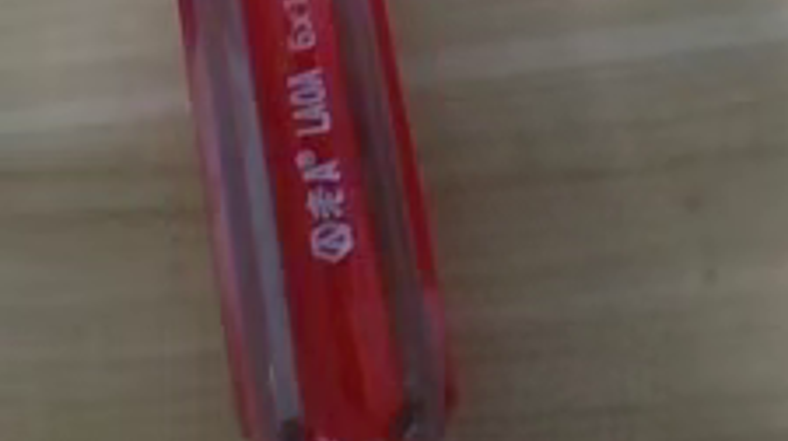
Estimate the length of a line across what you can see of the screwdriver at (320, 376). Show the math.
Actual size ≈ 2.1 cm
Edges: (231, 390), (450, 358)
Size in the image = √((450 - 231)² + (390 - 358)²) = 221 px
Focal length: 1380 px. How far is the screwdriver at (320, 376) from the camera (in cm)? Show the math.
Distance from the camera = focal length · actual size / size in the image = 1380 · 2.1 / 221 = 13.1 cm
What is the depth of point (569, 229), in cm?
14.4
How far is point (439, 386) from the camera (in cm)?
13.3
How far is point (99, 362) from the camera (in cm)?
14.2
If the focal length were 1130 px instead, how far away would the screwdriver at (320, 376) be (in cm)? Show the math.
Distance from the camera = focal length · actual size / size in the image = 1130 · 2.1 / 221 = 10.7 cm
